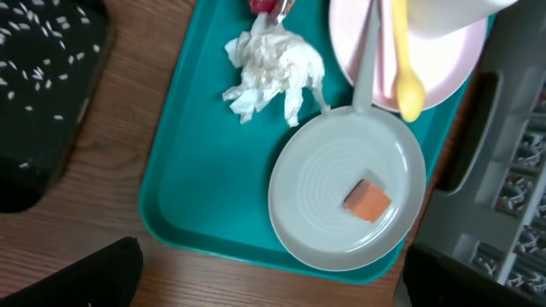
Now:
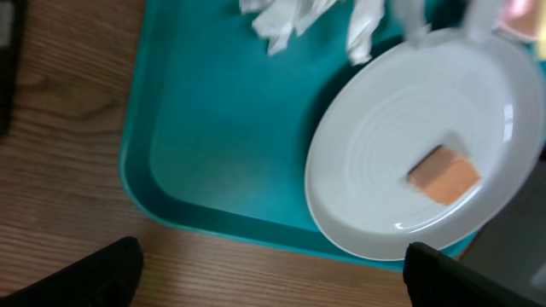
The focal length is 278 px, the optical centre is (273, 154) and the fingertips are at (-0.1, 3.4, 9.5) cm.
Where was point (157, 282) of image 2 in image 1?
[154, 304]
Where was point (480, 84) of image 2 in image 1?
[378, 137]
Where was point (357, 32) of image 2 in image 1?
[290, 109]
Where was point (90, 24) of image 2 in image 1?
[129, 108]
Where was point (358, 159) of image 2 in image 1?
[306, 191]
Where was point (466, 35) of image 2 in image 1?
[355, 109]
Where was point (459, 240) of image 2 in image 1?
[392, 250]
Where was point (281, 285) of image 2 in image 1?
[258, 304]
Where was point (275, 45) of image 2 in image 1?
[244, 118]
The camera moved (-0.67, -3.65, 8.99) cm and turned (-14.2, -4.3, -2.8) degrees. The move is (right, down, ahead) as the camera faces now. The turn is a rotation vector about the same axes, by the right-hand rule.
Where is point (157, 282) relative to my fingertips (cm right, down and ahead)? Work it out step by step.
Same point in image 1: (154, 304)
Lens distortion: small
Without the rotation = (154, 304) rotated by (14.2, 4.3, 2.8) degrees = (183, 217)
Disparity in y = 217 − 282 = -65 px
Pixels from centre = 217 − 154 = 63 px
Depth = (focal length × move down − pixels from centre × move ahead) / disparity = (278 × (-3.65) − 63 × 8.99) / (-65) = (-1014.7 − 566.37) / (-65) = -1581.07 / (-65) = 24.3 cm
Right of the camera ≈ -10.3 cm
Down from the camera ≈ 11.3 cm
From the fingertips = (right, down, depth) − fingertips = (-10.3, 11.3, 24.3) − (-0.1, 3.4, 9.5) = (-10.2, 7.9, 14.8) cm
Would the fingertips close on that exact spot? no
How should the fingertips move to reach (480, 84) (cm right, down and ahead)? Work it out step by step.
Same point in image 1: (378, 137)
Lens distortion: small
Without the rotation = (378, 137) rotated by (14.2, 4.3, 2.8) degrees = (411, 70)
Disparity in x = 411 − 480 = -69 px
Pixels from centre = 411 − 273 = 138 px
Depth = (focal length × move right − pixels from centre × move ahead) / disparity = (278 × (-0.67) − 138 × 8.99) / (-69) = (-186.26 − 1240.62) / (-69) = -1426.88 / (-69) = 20.7 cm
Right of the camera ≈ 15.6 cm
Down from the camera ≈ -5.2 cm
From the fingertips = (right, down, depth) − fingertips = (15.6, -5.2, 20.7) − (-0.1, 3.4, 9.5) = (15.7, -8.6, 11.2) cm
Would the fingertips close on that exact spot? no
